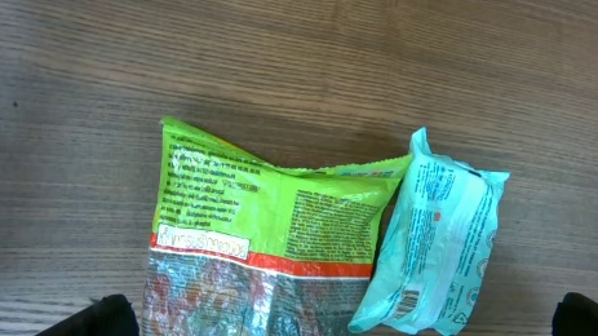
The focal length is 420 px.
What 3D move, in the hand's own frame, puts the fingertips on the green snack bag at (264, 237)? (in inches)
Left by 1.8in / down by 2.4in / forward by 4.7in
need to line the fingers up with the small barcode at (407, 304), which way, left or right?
Right
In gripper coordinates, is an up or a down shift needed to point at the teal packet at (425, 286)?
Down
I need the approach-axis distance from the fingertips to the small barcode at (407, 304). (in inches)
4.5in
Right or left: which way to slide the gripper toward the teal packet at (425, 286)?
Right
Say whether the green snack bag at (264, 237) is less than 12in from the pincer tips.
Yes
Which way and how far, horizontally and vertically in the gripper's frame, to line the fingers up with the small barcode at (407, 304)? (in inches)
Right by 1.4in / down by 4.2in
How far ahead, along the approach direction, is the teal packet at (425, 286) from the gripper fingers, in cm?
12.2cm
